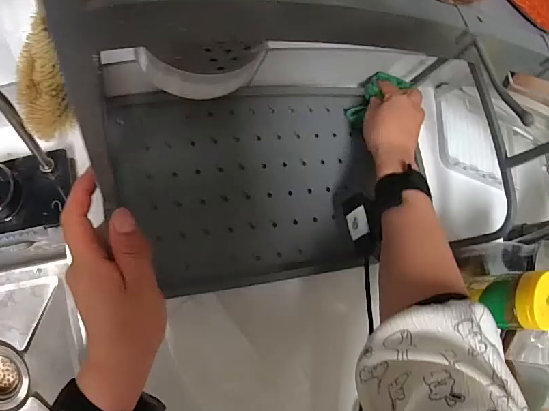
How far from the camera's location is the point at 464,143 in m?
0.612

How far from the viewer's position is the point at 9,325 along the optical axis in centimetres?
51.5

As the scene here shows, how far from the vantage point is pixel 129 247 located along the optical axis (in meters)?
0.246

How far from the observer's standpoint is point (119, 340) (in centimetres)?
24.0

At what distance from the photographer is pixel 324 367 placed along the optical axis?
47.1 cm

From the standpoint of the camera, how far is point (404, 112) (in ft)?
1.458

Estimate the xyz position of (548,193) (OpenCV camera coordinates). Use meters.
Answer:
(0.536, -0.041, 0.682)

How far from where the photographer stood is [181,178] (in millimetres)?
433

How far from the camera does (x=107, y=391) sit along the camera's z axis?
0.239m

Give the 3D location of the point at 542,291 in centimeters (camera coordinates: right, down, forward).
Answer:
(25.1, 6.5, 32.0)

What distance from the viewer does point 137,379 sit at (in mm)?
255
